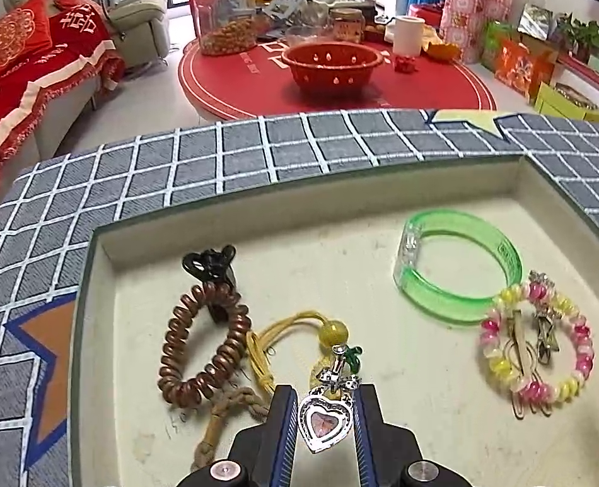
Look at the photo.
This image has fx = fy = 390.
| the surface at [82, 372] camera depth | 144 mm |
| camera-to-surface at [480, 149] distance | 314 mm |
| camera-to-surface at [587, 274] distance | 199 mm |
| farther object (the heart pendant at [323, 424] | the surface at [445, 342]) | the surface at [445, 342] |
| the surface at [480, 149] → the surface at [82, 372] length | 336 mm |
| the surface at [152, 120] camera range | 1650 mm |
